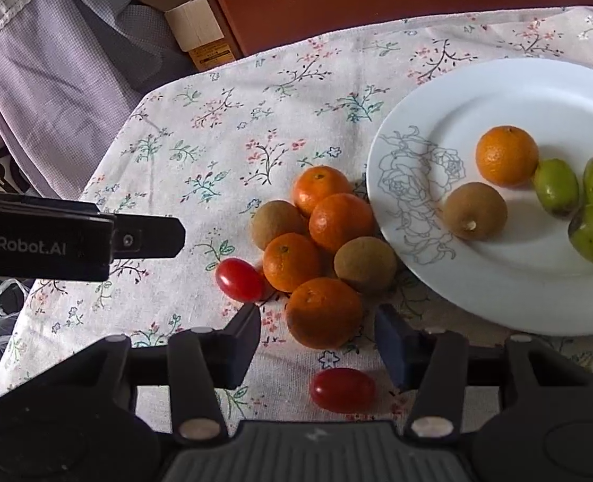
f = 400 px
the point at (335, 49) vs the cherry tomato located at (343, 390) depth delta: 0.178 metres
depth at the floral-clothed counter located at (225, 139): 0.315 metres
camera-to-white plate located at (523, 288) distance: 0.149 metres
